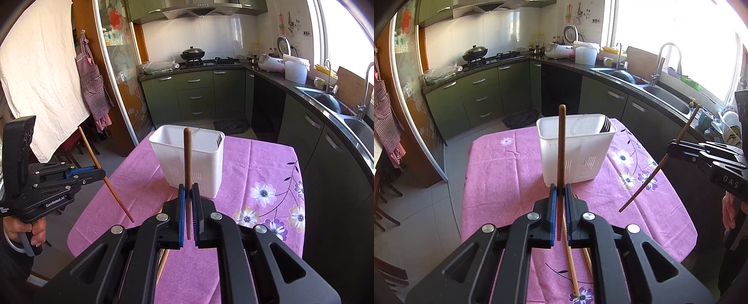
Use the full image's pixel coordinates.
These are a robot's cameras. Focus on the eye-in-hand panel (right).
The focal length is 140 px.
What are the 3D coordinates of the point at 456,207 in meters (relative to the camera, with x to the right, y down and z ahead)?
(-0.874, 0.461, 0.919)

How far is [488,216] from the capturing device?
0.894ft

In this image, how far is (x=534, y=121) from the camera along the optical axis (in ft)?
5.855

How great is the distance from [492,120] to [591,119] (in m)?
1.699

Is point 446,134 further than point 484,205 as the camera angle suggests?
Yes

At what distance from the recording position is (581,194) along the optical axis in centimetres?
32.9

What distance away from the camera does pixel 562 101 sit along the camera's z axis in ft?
4.277

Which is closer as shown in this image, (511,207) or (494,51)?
(511,207)

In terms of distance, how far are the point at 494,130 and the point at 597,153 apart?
1.654 meters

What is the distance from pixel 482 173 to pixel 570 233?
0.360 m

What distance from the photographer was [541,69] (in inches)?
52.27

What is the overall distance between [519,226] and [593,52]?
136.8 cm

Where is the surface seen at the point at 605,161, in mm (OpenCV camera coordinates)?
(135, 24, 408)

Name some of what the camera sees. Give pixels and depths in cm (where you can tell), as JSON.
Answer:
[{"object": "sink", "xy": [664, 98]}, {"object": "wok", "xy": [475, 53], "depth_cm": 109.7}, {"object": "white plastic utensil holder", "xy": [576, 153], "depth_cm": 26.5}, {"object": "dark brown chopstick", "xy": [561, 145], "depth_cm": 10.4}, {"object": "pink flowered tablecloth", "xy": [505, 177], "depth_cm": 35.1}]

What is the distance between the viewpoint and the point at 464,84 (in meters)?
1.146

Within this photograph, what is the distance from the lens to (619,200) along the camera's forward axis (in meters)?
0.317

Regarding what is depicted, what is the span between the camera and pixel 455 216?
0.860 meters
